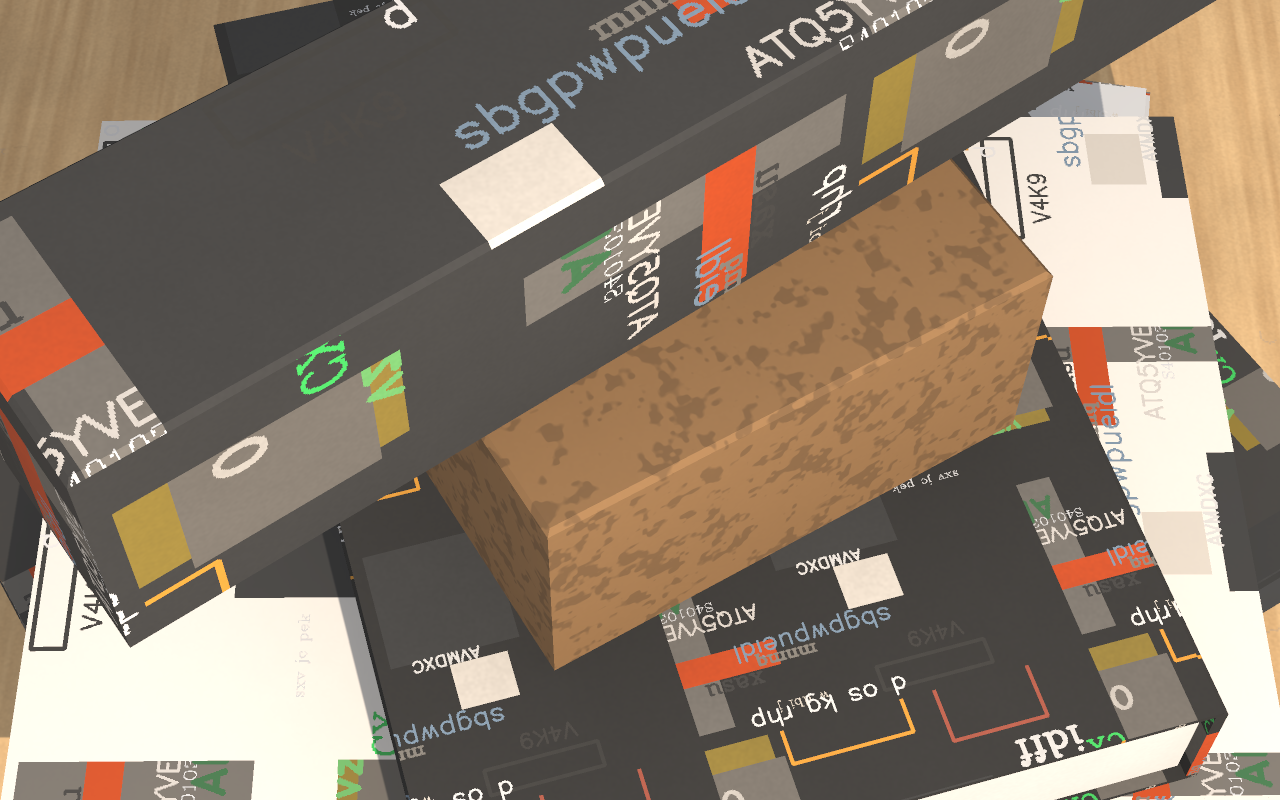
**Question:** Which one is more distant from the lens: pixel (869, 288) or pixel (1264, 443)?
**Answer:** Pixel (1264, 443).

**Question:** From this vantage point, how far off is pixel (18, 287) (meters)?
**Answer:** About 0.272 m.

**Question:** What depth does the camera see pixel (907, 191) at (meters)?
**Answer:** About 0.333 m.

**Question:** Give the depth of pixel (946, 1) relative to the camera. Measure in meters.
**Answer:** About 0.302 m.

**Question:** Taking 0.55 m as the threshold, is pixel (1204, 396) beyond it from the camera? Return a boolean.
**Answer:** False

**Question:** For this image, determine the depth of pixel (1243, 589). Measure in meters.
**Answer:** About 0.371 m.

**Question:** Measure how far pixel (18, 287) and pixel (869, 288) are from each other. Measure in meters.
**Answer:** About 0.118 m.

